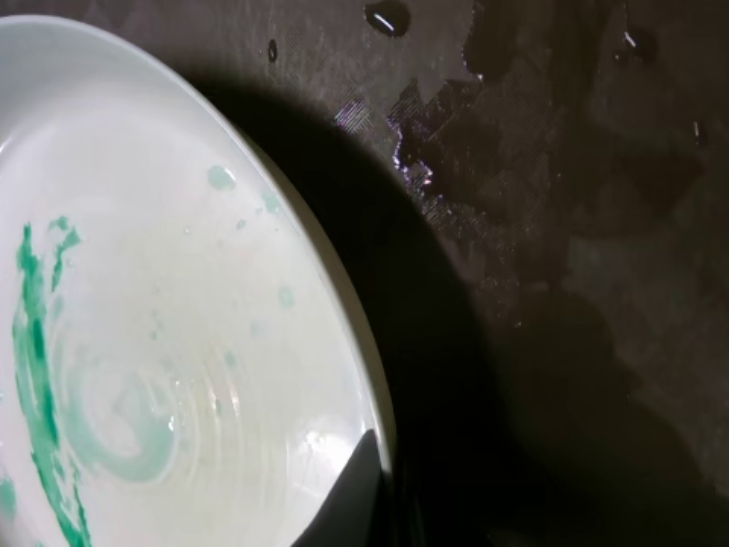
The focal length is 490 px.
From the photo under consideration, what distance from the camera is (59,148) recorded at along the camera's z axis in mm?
128

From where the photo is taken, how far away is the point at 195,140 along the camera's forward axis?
0.10m

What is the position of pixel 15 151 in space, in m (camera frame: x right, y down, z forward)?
(-0.093, -0.033, 0.137)

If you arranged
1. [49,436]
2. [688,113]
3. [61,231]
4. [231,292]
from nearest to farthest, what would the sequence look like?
[688,113] → [231,292] → [61,231] → [49,436]

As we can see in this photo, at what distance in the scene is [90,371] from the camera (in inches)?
5.42

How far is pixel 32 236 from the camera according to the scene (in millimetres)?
140

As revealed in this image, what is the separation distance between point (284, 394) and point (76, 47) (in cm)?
8.5

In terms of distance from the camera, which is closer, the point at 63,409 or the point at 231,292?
the point at 231,292

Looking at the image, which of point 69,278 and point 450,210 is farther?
point 69,278

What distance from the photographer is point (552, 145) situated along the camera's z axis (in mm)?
77

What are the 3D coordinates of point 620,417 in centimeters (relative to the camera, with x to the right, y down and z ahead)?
(4.2, 2.3, 7.8)

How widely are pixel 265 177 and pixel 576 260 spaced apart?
0.06 meters

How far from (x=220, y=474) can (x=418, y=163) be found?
8.5 cm

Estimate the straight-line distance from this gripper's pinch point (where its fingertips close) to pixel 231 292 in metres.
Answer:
0.05

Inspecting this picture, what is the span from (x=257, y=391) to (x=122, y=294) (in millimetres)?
45

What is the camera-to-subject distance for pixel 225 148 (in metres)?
0.10

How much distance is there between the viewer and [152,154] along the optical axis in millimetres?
111

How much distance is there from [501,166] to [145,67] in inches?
2.93

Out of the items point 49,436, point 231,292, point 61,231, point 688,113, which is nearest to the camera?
point 688,113

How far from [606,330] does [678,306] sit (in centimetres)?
1.1

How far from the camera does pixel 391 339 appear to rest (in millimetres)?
96

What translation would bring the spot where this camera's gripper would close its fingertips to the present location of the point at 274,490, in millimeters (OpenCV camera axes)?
(-26, 13, 16)

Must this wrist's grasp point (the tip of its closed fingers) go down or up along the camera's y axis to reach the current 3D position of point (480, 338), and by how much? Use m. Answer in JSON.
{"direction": "up", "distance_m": 0.023}

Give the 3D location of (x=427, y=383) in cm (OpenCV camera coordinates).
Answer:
(1.2, 2.1, 9.4)

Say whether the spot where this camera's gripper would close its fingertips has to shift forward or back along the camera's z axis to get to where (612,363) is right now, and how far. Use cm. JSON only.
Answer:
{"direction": "back", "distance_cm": 1.8}

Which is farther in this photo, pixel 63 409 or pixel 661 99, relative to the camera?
pixel 63 409

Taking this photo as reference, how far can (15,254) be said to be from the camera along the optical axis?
0.15m
